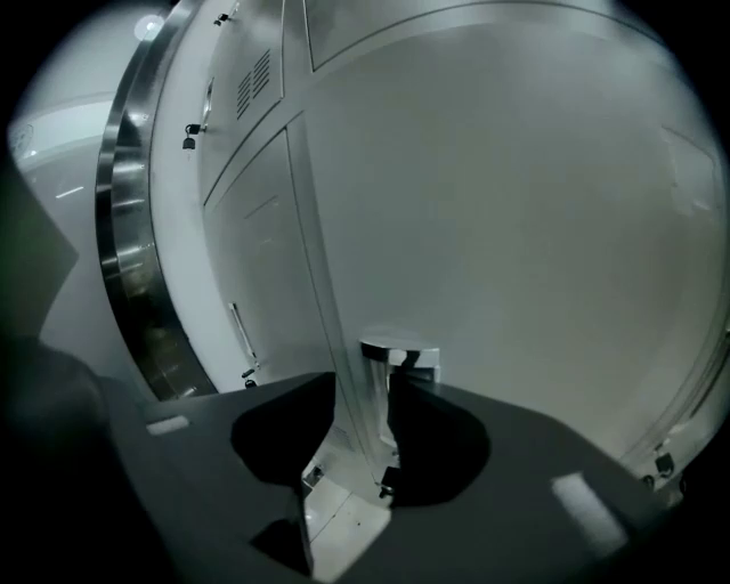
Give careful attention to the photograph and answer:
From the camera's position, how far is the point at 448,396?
5.4 centimetres

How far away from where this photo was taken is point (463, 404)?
4.7 cm

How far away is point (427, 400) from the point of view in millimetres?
57

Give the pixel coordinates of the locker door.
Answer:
[526,228]

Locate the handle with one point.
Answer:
(378,354)
